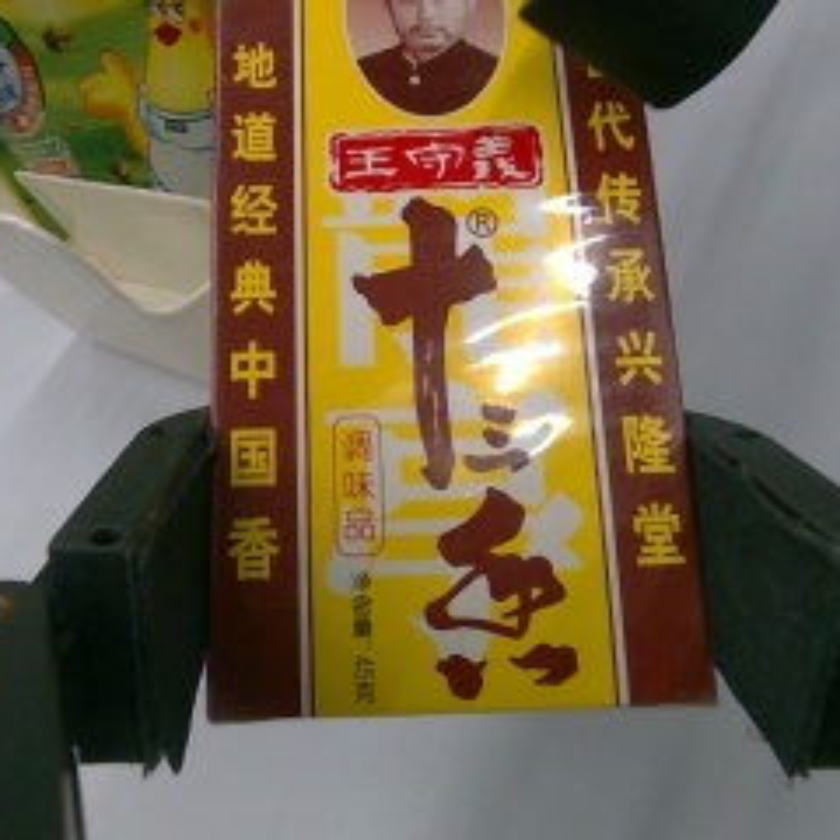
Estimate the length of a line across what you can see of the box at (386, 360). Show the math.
True size ≈ 5.1 cm
Endpoints: (218, 360), (673, 360)
Apparent size = 673 - 218 = 455 px
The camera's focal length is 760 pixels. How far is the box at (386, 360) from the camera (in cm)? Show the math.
Distance = focal length · true size / apparent size = 760 · 5.1 / 455 = 8.5 cm
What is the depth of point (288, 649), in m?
0.079
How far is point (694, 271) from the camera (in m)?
0.209
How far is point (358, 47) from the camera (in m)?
0.093
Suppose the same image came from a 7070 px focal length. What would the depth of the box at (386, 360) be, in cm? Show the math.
Distance = focal length · true size / apparent size = 7070 · 5.1 / 455 = 79.2 cm
